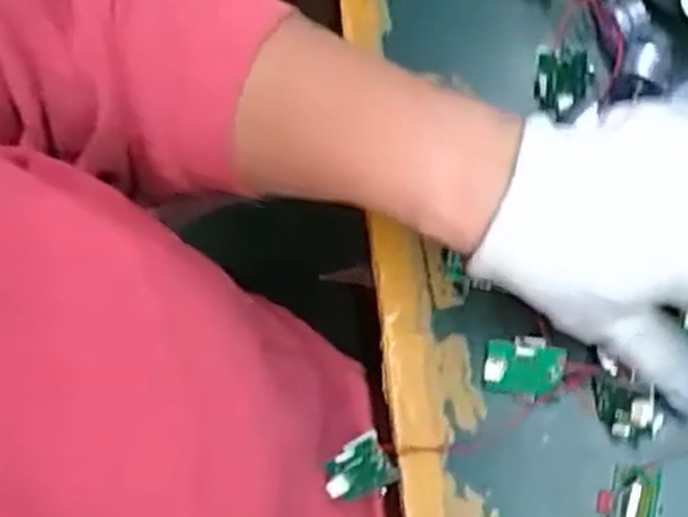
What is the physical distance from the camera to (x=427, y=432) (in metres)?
0.337

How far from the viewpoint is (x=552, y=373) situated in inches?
12.54

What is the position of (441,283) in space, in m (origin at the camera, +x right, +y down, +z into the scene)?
(0.040, 0.010, 0.349)

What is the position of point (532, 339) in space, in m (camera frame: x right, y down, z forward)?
(0.072, 0.030, 0.323)

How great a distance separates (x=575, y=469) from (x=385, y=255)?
4.44 inches

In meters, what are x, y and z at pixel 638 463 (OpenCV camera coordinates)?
(0.112, 0.078, 0.314)

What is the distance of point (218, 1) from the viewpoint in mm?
349

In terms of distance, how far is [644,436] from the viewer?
1.036ft

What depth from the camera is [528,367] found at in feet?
1.053

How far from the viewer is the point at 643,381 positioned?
302mm

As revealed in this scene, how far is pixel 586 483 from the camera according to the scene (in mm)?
315

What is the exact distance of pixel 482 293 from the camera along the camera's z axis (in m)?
0.345

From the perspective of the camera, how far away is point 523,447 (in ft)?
1.066
